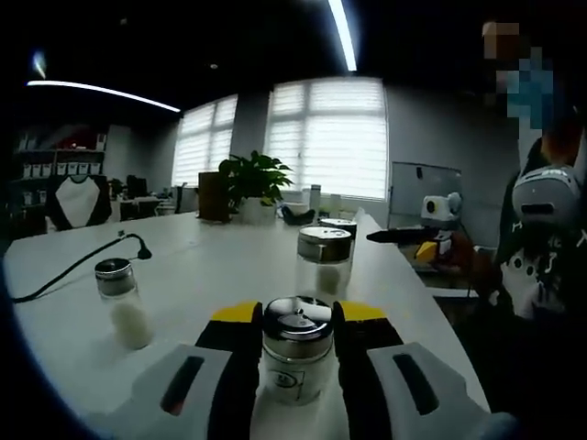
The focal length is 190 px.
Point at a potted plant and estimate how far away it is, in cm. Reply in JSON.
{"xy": [249, 183], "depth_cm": 92.1}
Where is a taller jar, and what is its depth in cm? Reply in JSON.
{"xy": [322, 261], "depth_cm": 17.6}
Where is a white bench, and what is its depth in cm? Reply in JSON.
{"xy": [202, 266], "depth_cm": 36.9}
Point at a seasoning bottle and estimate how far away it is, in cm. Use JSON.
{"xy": [297, 353], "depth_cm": 8.8}
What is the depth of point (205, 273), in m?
0.335
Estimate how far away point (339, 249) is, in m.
0.179
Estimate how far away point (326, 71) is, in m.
2.282
